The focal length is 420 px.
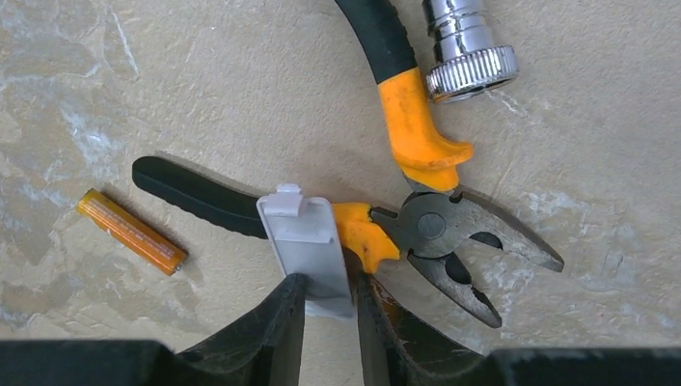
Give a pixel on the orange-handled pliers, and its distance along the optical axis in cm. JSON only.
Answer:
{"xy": [440, 225], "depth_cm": 12.9}

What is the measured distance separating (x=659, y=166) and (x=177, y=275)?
17.0 centimetres

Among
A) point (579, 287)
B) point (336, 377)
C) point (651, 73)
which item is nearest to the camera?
point (651, 73)

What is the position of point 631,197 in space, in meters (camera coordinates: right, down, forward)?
(0.090, 0.001, 0.129)

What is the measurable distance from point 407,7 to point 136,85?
9.3cm

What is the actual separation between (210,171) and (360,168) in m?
0.053

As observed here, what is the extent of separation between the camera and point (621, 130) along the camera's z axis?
0.124m

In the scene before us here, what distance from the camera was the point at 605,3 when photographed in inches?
4.56

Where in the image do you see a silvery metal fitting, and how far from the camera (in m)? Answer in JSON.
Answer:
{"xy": [469, 38], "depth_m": 0.108}

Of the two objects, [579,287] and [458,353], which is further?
[579,287]

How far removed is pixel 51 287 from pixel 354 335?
0.132 m

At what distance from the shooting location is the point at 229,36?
13.4cm

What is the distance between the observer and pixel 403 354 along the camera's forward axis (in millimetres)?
73

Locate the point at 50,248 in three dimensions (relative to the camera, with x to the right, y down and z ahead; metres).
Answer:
(-0.121, 0.023, 0.170)

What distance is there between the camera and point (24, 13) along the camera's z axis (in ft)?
0.466

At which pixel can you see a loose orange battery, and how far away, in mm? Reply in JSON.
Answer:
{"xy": [133, 232], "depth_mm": 151}

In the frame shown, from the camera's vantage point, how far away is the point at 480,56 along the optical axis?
108mm

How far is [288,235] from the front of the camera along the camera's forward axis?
127 mm

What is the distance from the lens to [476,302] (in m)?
0.138

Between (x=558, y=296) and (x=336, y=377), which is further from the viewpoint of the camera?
(x=336, y=377)
